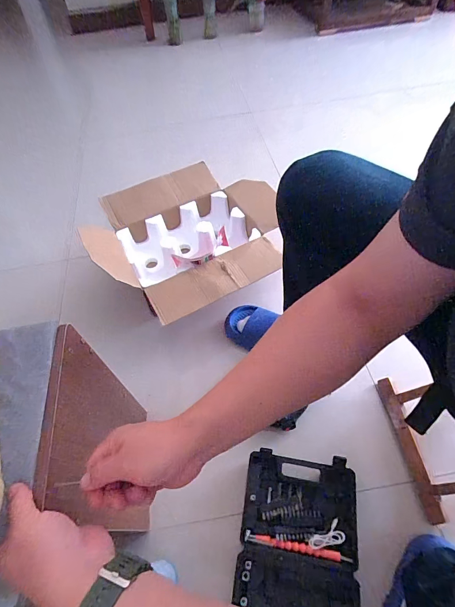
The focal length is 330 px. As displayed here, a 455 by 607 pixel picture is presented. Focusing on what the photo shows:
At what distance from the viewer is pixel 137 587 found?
0.248 meters

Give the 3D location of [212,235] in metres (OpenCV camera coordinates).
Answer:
(-0.043, -0.196, 0.930)

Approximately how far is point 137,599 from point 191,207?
3.021 feet

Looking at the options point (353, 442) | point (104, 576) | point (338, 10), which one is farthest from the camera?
point (338, 10)

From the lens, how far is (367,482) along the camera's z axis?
26.99 inches

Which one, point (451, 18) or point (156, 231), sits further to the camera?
point (451, 18)

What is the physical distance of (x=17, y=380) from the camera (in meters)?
0.371

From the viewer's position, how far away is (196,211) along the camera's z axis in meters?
1.014

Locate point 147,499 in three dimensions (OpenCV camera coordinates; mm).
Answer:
(-85, 205, 341)

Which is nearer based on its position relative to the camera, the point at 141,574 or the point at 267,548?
the point at 141,574

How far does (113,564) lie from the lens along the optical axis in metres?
0.263

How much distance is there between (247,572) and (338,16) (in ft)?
8.444

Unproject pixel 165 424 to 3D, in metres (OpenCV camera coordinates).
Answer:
(-0.064, 0.123, 0.334)

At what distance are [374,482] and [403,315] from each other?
515 millimetres

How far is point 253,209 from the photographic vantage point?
3.399 ft

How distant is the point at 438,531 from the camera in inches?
24.24

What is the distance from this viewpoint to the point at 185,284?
0.802 metres

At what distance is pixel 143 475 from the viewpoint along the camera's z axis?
311mm

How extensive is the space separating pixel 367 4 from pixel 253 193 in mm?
1831

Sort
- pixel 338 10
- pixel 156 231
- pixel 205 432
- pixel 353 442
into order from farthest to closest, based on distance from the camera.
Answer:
pixel 338 10 > pixel 156 231 > pixel 353 442 > pixel 205 432

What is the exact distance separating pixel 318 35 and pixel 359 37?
0.931 feet

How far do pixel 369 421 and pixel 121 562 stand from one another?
62.0 centimetres
